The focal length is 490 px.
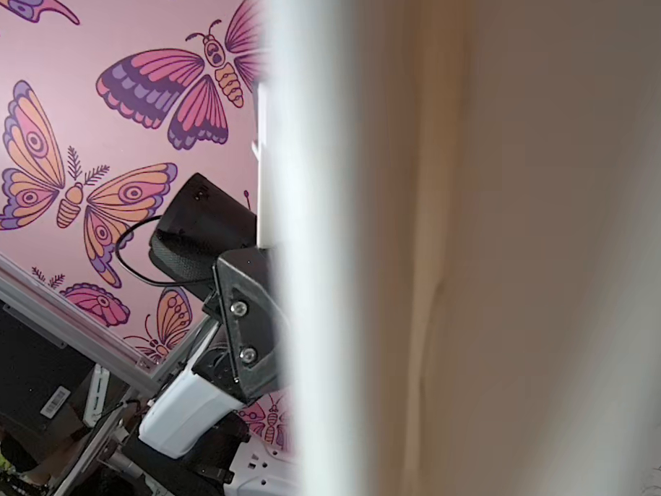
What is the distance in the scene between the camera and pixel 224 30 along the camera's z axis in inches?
26.77

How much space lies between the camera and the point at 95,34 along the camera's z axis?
2.223 ft

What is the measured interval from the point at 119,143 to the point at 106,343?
0.291m

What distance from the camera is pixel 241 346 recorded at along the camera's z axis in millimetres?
245

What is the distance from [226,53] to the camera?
0.688 metres

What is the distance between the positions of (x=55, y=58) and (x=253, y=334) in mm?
603

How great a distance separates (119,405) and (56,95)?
456mm

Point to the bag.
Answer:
[443, 317]

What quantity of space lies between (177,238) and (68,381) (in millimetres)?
726

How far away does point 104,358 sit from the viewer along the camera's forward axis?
78.9 cm

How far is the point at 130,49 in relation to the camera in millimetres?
684

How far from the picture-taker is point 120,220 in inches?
29.39

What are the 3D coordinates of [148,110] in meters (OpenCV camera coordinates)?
(-0.242, -0.169, 0.706)

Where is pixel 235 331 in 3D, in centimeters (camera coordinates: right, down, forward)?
(-4.6, 4.0, 24.6)

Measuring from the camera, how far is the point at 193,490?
502 mm
